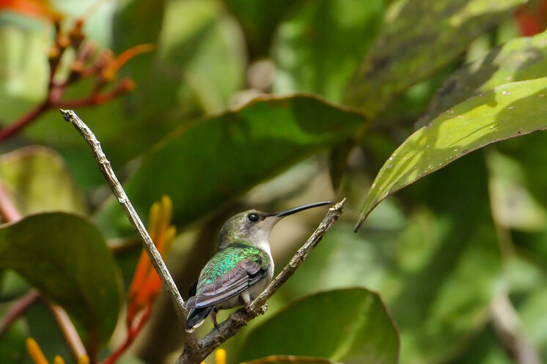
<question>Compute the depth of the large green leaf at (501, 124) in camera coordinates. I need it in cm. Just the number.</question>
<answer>44.7</answer>
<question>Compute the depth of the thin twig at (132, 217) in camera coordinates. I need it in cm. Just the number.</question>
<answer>40.5</answer>
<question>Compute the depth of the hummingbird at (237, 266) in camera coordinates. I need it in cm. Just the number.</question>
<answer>48.9</answer>
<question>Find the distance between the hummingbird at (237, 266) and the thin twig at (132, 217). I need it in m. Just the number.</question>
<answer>0.090</answer>
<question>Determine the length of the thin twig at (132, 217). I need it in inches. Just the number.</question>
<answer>3.4</answer>
